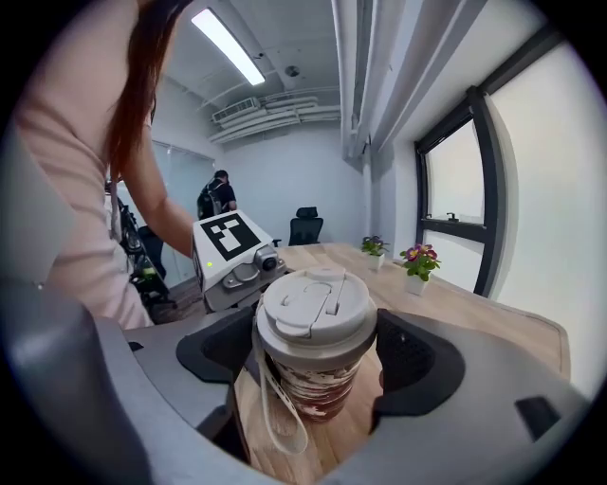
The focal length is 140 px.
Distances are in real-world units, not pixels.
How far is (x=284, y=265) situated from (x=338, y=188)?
262.6cm

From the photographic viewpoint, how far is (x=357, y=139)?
1.637 meters

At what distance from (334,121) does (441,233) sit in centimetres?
270.0

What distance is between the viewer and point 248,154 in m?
2.757

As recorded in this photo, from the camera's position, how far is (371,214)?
2.052 metres

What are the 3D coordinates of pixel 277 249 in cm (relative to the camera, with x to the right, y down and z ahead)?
(-24.8, 6.6, 108.3)

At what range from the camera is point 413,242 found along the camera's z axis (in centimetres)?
139.5

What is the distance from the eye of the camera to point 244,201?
2948 mm

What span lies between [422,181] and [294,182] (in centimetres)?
214.6

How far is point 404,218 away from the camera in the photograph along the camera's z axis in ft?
4.482

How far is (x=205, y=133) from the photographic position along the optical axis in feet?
7.404

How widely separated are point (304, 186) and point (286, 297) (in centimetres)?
279.1

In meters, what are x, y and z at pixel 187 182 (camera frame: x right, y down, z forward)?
(-2.355, -1.133, 2.150)

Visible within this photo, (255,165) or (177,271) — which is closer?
(177,271)

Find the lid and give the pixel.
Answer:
(316,304)

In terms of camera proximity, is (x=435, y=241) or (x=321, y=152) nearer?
(x=435, y=241)

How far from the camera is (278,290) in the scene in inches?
3.56
